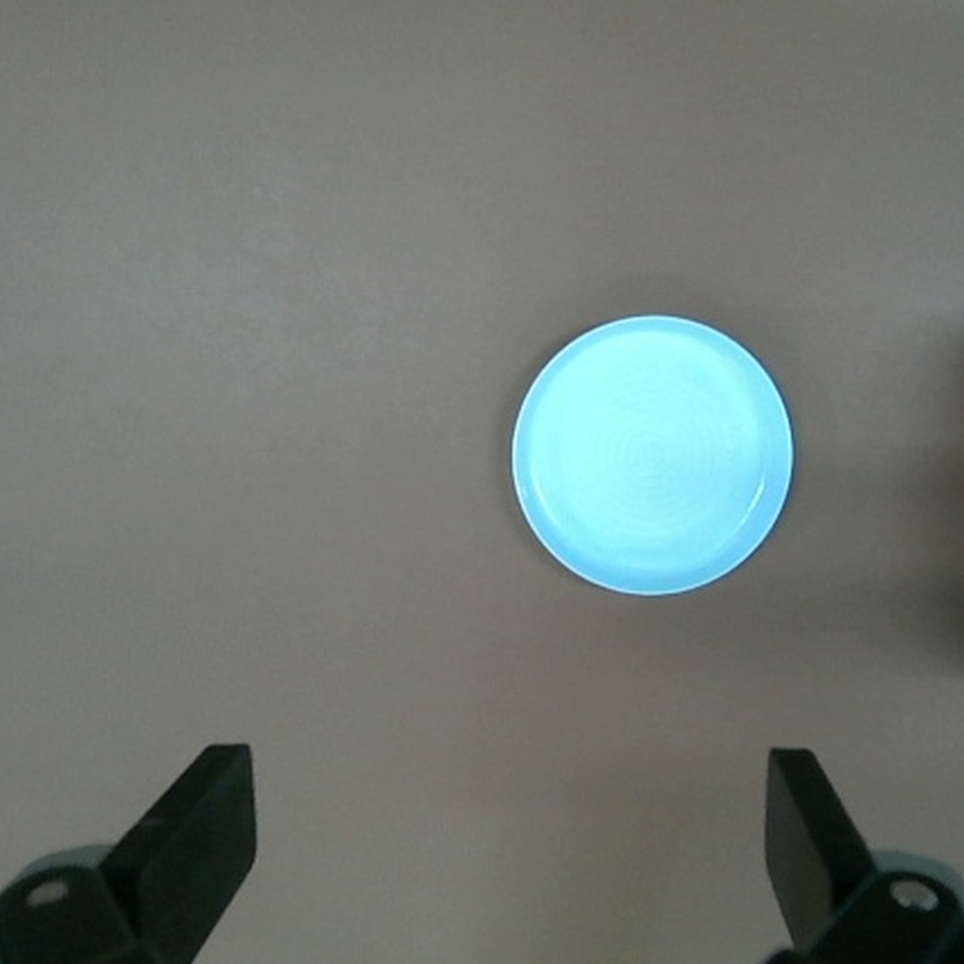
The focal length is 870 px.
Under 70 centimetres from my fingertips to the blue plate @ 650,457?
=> Yes
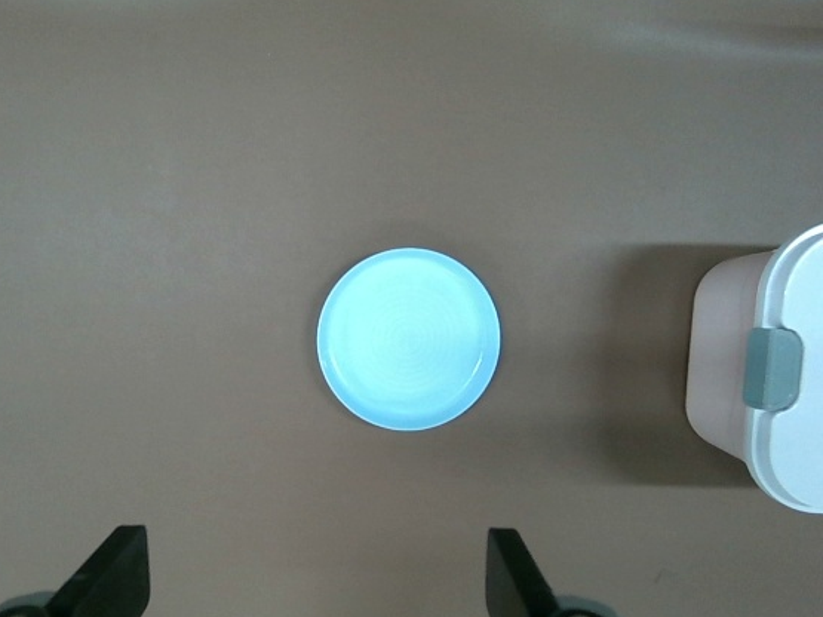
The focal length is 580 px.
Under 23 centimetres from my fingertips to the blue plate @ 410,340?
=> No
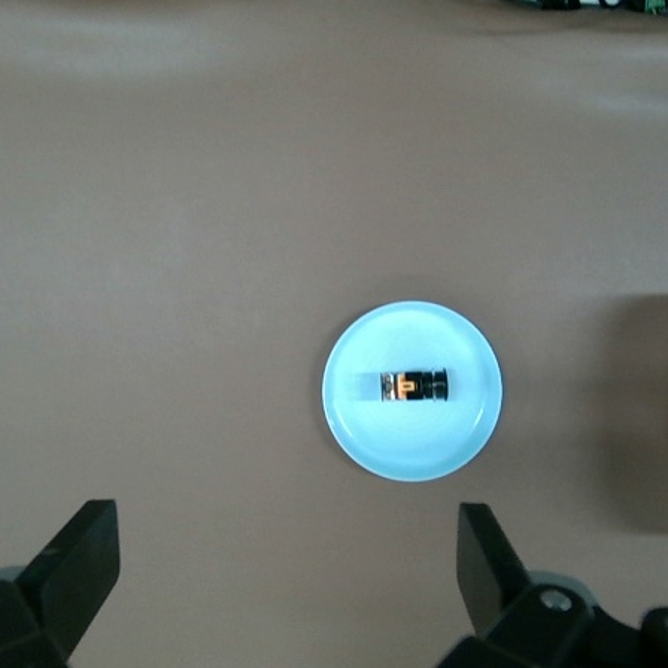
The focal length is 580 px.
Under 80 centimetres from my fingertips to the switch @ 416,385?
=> Yes
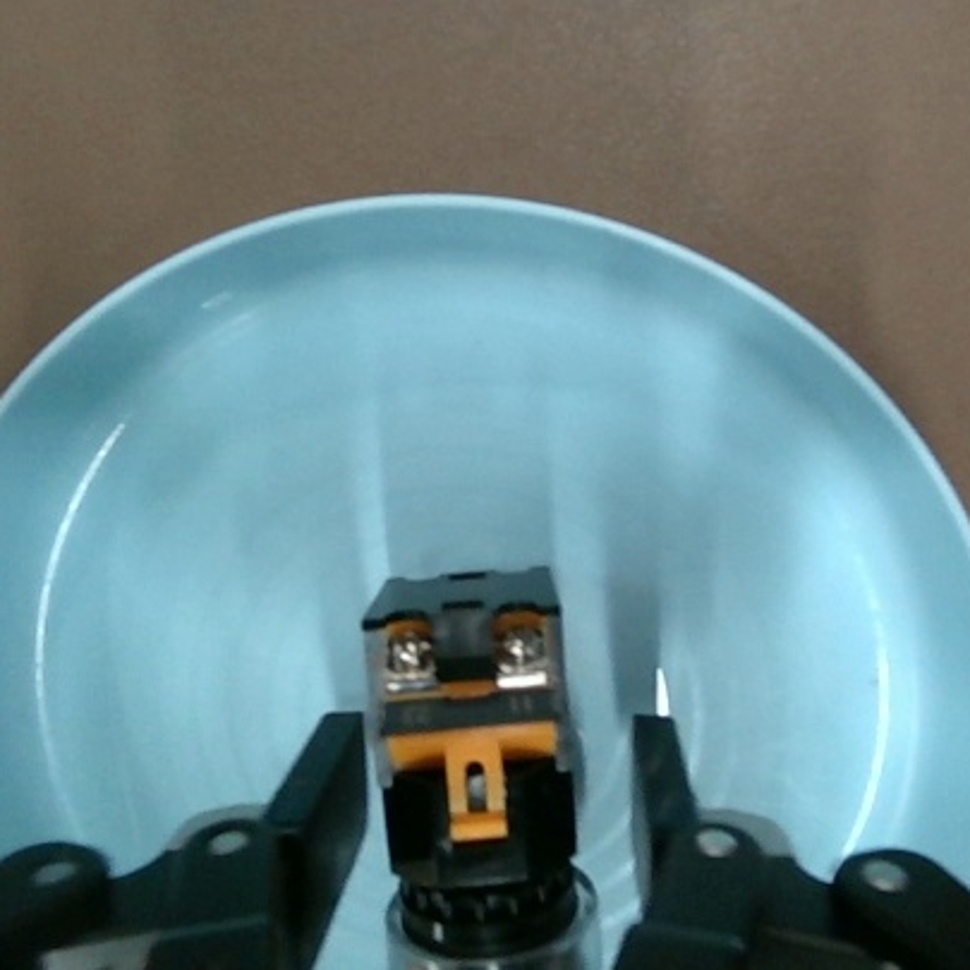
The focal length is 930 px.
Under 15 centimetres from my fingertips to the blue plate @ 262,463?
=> Yes
